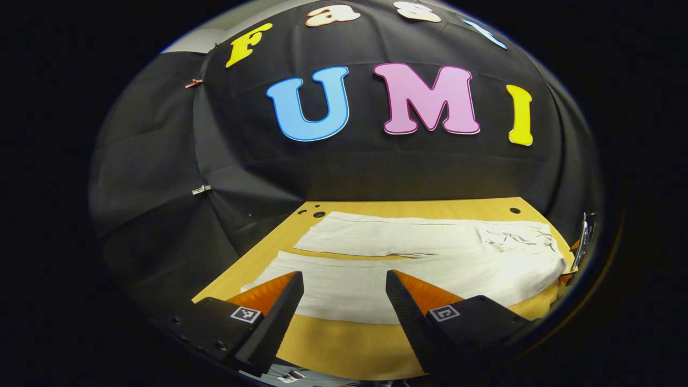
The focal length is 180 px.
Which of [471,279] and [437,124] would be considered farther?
[437,124]

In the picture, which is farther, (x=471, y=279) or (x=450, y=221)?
(x=450, y=221)

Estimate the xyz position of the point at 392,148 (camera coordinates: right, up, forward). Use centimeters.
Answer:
(16.6, 19.0, 54.7)

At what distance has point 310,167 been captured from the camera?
0.661 meters

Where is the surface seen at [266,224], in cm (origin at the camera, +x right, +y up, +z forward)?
(-40.6, -16.3, 83.5)

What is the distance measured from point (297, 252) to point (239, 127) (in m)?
0.646

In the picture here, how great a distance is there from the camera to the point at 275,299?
3.60 inches

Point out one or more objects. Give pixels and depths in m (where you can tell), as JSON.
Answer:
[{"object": "gathered waist", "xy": [527, 236]}, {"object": "table", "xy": [344, 344]}, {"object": "trousers", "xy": [419, 270], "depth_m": 0.353}]

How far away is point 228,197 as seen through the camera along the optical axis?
72.6 centimetres

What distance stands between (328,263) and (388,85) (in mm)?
604

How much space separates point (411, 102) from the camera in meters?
0.421

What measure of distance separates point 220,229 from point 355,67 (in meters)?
0.996

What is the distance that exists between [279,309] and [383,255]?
38.9cm

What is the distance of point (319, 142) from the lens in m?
0.592

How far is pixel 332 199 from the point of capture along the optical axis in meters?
0.744

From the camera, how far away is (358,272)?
37.3 cm

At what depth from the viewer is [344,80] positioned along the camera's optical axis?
430 millimetres

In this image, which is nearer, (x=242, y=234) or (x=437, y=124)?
(x=437, y=124)
